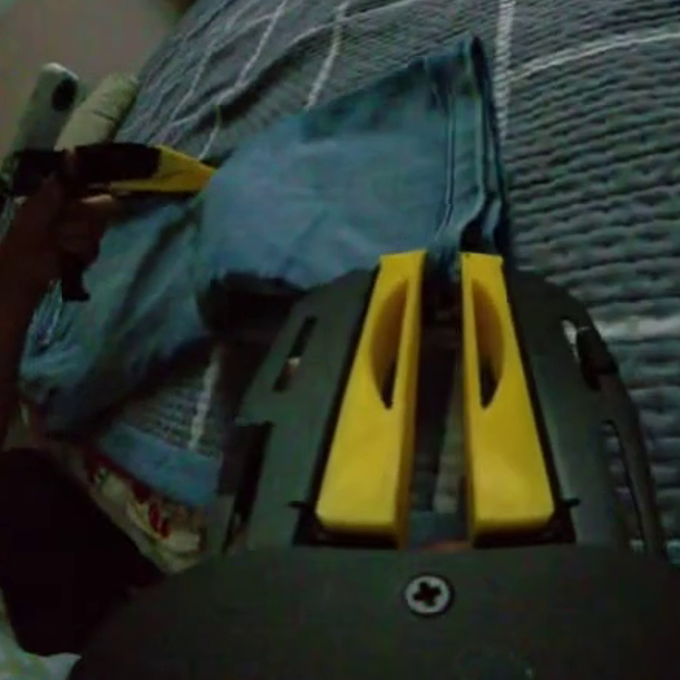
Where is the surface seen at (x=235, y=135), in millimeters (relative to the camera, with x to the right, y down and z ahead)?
(-160, -278, 574)

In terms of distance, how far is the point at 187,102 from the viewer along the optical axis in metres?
0.816

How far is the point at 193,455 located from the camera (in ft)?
1.250

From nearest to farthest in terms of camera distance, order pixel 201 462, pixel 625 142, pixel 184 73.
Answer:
pixel 625 142, pixel 201 462, pixel 184 73

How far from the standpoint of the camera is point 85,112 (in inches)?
51.16

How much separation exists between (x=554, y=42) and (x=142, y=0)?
7.962 ft

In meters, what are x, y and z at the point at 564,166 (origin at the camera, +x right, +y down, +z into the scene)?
(0.131, -0.103, 0.220)

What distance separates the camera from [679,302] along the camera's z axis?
15.8 centimetres

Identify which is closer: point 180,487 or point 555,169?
point 555,169

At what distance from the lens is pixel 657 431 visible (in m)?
0.152

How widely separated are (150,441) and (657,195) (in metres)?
0.481

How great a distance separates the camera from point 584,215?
203mm

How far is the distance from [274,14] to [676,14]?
766mm

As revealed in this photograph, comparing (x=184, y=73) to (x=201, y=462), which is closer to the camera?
(x=201, y=462)

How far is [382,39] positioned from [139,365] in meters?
0.449

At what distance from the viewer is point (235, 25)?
860 mm

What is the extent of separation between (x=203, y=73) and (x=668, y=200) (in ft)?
3.184

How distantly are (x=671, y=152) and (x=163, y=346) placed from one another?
47.1 cm

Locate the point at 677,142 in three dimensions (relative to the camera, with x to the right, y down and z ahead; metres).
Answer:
(0.181, -0.105, 0.170)

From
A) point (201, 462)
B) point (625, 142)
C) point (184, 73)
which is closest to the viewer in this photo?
point (625, 142)

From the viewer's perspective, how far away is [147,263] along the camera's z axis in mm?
549

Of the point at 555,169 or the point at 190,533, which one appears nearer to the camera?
the point at 555,169

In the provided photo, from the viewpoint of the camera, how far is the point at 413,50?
36.6 centimetres
